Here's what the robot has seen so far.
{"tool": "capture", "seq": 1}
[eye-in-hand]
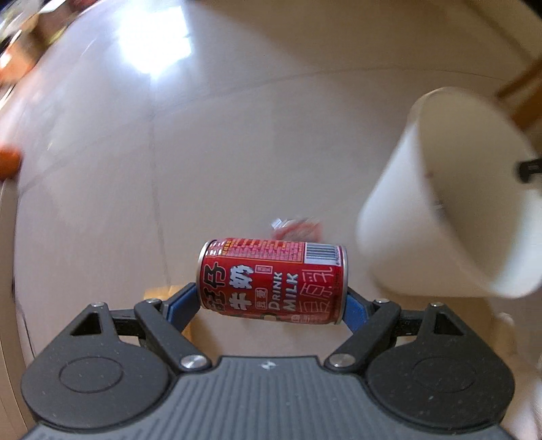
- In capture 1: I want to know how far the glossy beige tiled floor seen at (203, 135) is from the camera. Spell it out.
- Fifty-four centimetres
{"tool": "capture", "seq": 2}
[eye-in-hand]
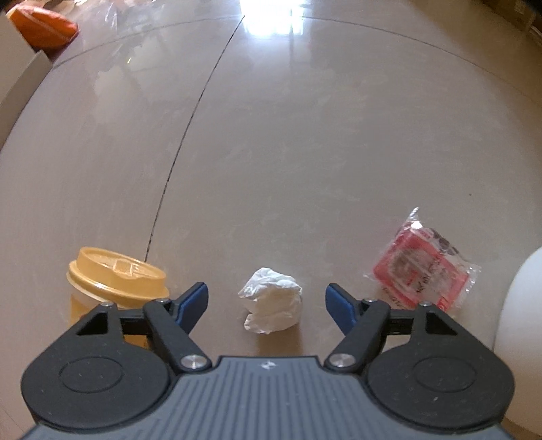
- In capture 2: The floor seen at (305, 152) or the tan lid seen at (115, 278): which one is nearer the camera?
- The tan lid
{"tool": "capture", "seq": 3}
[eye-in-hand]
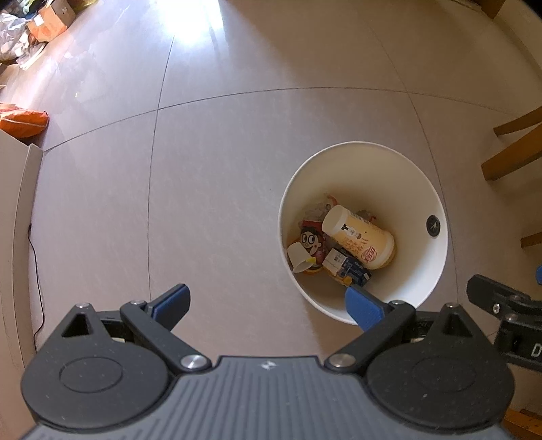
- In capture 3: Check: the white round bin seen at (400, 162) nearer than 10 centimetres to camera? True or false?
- False
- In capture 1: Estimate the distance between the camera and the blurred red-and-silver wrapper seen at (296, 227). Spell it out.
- Forty-five centimetres
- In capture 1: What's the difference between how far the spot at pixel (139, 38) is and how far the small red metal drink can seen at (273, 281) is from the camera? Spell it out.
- Fifty-three centimetres
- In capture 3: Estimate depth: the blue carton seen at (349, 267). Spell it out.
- Forty-two centimetres
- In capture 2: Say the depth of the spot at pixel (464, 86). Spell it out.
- Twenty-five centimetres
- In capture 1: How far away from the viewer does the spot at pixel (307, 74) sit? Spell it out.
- Fifty-four centimetres
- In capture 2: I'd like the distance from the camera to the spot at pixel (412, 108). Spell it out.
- Twenty-five centimetres
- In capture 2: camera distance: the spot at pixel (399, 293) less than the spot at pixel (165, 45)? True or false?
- True
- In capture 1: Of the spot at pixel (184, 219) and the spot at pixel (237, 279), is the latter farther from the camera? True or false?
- False
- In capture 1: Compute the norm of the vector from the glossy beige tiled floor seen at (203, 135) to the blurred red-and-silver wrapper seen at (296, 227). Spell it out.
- Thirty-one centimetres
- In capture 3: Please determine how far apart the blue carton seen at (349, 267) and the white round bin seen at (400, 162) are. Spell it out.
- Twenty centimetres
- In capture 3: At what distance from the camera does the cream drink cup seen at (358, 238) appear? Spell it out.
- Thirty-nine centimetres
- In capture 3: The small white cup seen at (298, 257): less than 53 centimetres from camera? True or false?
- True
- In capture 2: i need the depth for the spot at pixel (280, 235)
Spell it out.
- Twenty-two centimetres
